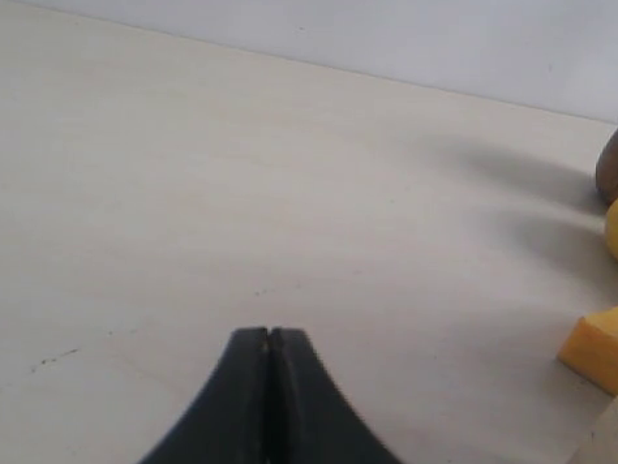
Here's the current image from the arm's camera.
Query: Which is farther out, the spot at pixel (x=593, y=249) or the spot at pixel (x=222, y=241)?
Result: The spot at pixel (x=593, y=249).
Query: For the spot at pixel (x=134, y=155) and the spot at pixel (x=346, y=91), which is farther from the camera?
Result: The spot at pixel (x=346, y=91).
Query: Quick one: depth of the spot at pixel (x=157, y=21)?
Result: 66.3 centimeters.
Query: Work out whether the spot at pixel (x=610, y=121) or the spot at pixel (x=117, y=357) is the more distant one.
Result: The spot at pixel (x=610, y=121).
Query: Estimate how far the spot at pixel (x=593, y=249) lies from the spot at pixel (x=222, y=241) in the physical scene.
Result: 27.0 centimeters.
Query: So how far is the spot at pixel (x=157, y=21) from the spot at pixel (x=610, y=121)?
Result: 48.7 centimeters.
